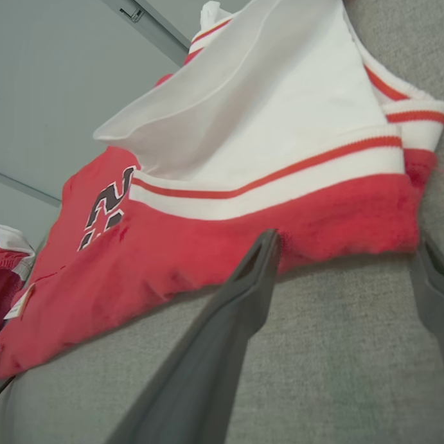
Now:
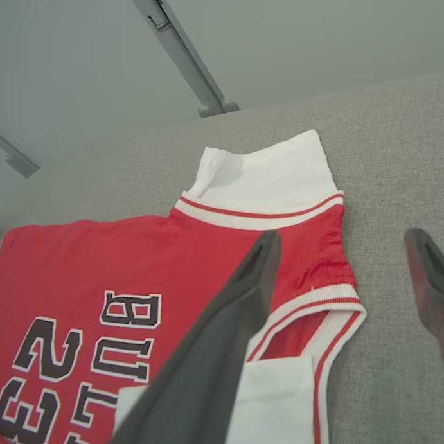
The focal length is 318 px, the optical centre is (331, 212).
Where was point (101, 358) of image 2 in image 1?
hidden
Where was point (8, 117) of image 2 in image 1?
[46, 172]
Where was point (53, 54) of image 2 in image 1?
[56, 91]
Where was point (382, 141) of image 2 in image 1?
out of view
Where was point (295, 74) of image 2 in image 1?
hidden
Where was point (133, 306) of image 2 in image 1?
hidden
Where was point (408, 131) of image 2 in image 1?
out of view
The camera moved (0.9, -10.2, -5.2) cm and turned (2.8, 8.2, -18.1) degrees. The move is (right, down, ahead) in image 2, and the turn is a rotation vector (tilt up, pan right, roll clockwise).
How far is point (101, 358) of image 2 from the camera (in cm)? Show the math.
Same point in image 1: hidden, so can't triangulate
Depth by eye ≈ 21.6 cm
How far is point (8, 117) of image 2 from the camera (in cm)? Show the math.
Same point in image 1: (46, 172)
Lens distortion: too large to triangulate
Depth by eye ≈ 96.5 cm
